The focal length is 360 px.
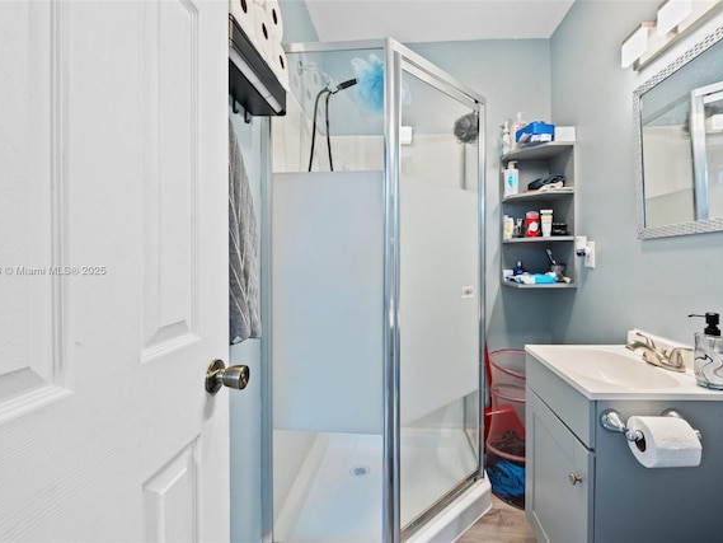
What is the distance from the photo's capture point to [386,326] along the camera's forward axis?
1.34 meters

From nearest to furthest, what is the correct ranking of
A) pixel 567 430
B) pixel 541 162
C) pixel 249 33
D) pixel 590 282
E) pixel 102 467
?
1. pixel 102 467
2. pixel 249 33
3. pixel 567 430
4. pixel 590 282
5. pixel 541 162

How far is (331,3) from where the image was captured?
193 cm

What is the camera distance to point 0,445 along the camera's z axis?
0.91ft

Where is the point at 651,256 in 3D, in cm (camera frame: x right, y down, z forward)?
(109, -6, 142)

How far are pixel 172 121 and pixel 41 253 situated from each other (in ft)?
0.90

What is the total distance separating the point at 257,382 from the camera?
130cm

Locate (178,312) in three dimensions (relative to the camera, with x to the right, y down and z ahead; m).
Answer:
(-0.27, 0.06, 0.52)

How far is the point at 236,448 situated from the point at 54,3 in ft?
3.75

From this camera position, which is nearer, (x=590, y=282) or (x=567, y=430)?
(x=567, y=430)

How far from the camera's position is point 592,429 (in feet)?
3.23

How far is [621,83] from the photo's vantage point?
1618mm

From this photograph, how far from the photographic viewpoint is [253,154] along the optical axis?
4.11 feet

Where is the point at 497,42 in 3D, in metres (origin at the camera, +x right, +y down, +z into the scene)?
(0.84, -1.42, 2.29)

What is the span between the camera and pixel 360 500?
1580mm

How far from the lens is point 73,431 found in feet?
1.12

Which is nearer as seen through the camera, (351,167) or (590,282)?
(351,167)

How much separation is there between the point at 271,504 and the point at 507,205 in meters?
2.01

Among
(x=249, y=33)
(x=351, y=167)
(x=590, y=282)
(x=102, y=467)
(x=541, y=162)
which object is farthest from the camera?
(x=541, y=162)

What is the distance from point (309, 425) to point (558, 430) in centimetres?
85

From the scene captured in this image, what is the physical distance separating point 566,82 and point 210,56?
7.09 ft

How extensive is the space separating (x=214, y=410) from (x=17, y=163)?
0.47 m
